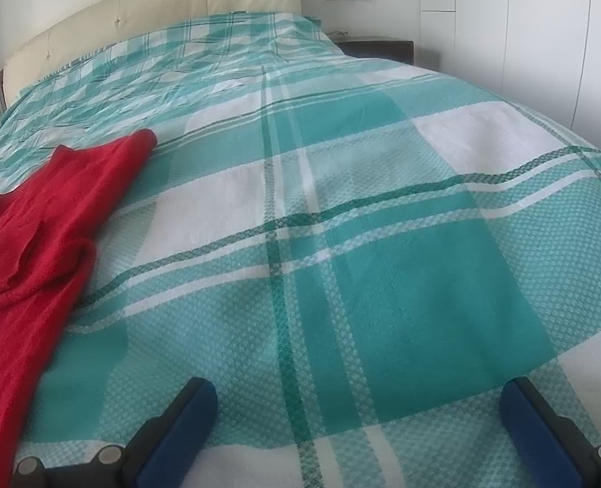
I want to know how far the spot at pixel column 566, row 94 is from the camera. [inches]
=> 28 inches
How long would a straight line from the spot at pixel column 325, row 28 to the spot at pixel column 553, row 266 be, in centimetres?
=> 180 centimetres
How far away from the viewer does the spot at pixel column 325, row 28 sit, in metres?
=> 1.52 metres
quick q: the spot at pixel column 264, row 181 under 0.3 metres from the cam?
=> yes
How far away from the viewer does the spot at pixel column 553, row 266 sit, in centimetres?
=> 11 centimetres
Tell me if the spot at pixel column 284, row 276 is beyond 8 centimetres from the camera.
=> yes
